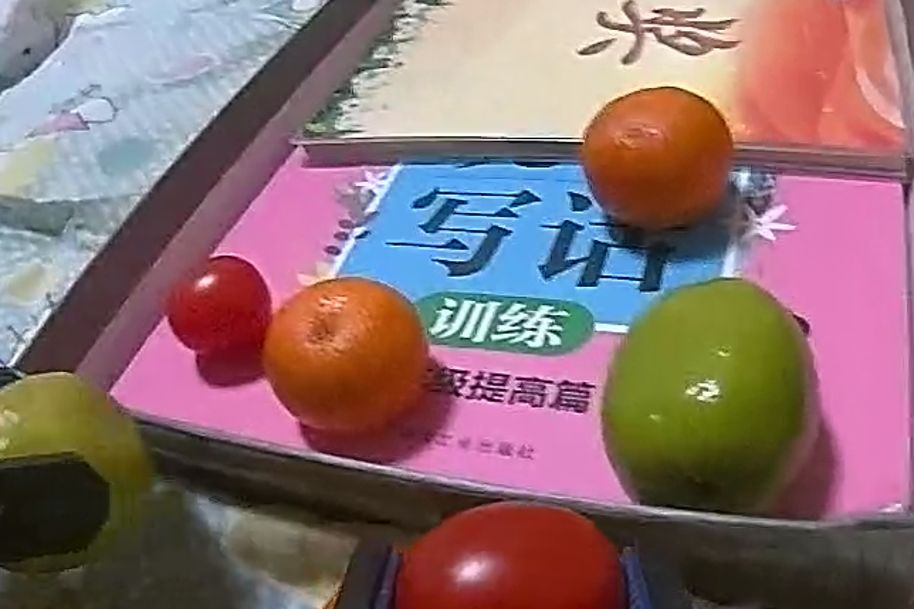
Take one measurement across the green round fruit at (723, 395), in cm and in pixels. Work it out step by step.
Physical size ≈ 4.1 cm
Opposite edges: (602, 395), (813, 395)
Apparent size = 813 − 602 = 211 px
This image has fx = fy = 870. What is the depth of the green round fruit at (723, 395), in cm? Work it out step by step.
Distance = focal length × physical size ÷ apparent size = 870 × 4.1 ÷ 211 = 16.9 cm
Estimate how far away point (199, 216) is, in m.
0.272
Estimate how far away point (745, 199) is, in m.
0.245
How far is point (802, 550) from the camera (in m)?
0.142
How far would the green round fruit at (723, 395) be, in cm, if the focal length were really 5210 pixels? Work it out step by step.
Distance = focal length × physical size ÷ apparent size = 5210 × 4.1 ÷ 211 = 101.2 cm
